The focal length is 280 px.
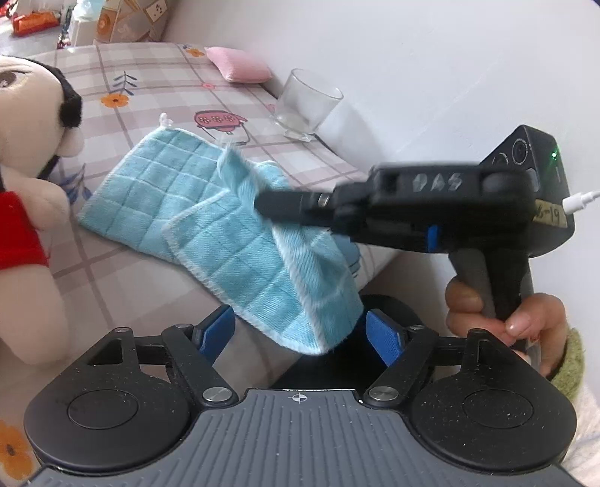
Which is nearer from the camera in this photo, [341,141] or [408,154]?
[408,154]

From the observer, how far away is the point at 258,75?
1.271 ft

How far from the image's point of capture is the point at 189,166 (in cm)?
22.9

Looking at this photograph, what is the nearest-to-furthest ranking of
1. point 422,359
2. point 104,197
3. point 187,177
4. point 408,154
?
point 422,359, point 104,197, point 187,177, point 408,154

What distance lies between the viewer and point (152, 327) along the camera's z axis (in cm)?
13.8

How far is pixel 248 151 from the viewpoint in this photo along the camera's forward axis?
0.286 metres

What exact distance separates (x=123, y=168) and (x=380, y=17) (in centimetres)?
35.8

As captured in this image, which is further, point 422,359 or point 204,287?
point 204,287

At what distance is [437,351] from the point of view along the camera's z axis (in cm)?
8.1

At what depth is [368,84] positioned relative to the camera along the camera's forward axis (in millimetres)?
326

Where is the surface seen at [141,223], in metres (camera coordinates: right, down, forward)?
(-0.111, -0.017, 0.175)

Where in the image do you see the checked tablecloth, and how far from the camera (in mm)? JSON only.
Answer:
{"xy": [157, 86], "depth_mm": 282}

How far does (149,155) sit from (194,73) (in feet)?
0.715

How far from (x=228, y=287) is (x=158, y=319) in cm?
5.0

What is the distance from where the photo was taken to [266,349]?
166 millimetres

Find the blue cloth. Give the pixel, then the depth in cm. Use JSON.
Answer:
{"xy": [210, 210], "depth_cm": 19.7}

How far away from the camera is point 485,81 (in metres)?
0.231

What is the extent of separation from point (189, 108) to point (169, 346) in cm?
29.6

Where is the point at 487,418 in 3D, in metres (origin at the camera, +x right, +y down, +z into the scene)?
(0.043, 0.039, 0.045)
